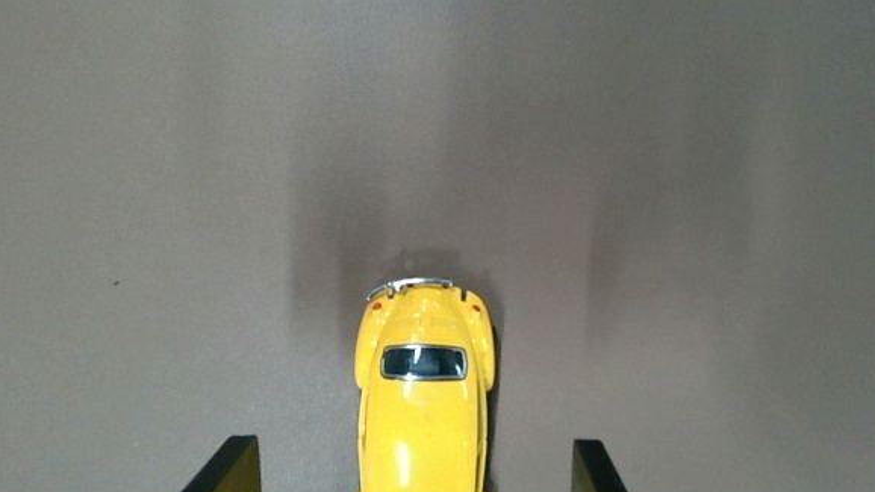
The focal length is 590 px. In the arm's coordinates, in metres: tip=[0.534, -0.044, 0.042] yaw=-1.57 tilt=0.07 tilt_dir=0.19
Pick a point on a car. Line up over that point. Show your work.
Car: at (421, 460)
Spot straight below the gripper: (425, 428)
Offset right in the picture: about -0.001 m
Offset up in the picture: about -0.010 m
Picture right, in the arm's axes = (cos(yaw), sin(yaw)) = (cos(-1.57), sin(-1.57)) = (0.001, -1.000)
Picture up, in the arm's axes = (-sin(yaw), cos(yaw)) = (1.000, 0.001)
Move = offset right * picture right + offset up * picture up = -0.001 * (0.001, -1.000) + (-0.010) * (1.000, 0.001) = (-0.010, 0.001) m
Target = tip + move = (0.534, -0.044) + (-0.010, 0.001) = (0.524, -0.043) m
Distance to move = sqrt((-0.010)^2 + 0.001^2) = 0.010 m
Lined up before moving (within 0.02 m)? 0.010 < 0.02, so yes
